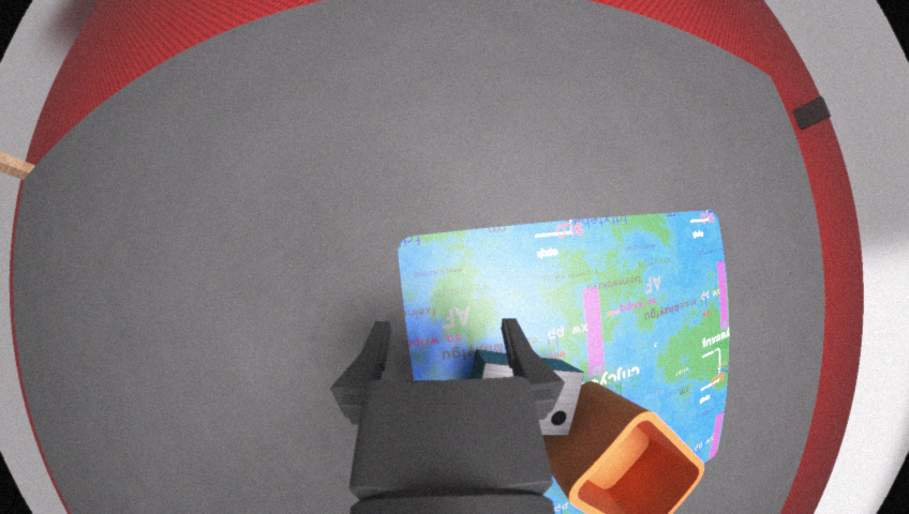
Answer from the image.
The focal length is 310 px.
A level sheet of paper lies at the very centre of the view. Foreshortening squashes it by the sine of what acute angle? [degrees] 83
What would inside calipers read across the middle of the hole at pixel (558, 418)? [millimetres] 12
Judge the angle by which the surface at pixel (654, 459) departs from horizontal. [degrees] 90
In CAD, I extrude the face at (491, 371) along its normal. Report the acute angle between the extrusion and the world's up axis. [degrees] 0
